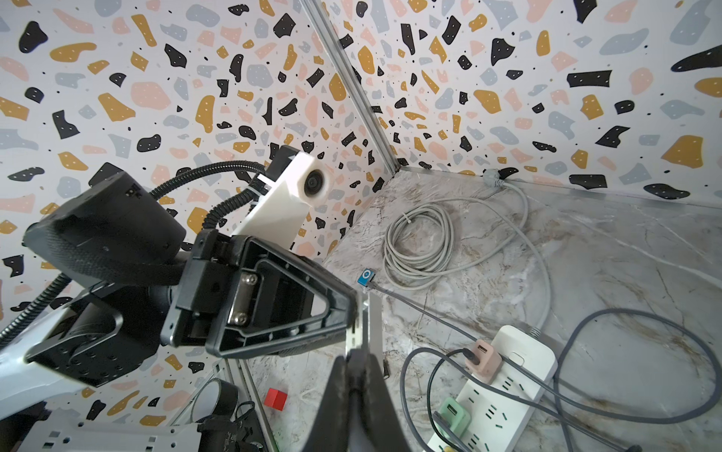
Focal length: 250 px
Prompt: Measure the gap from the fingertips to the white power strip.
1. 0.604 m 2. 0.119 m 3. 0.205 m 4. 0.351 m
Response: 4

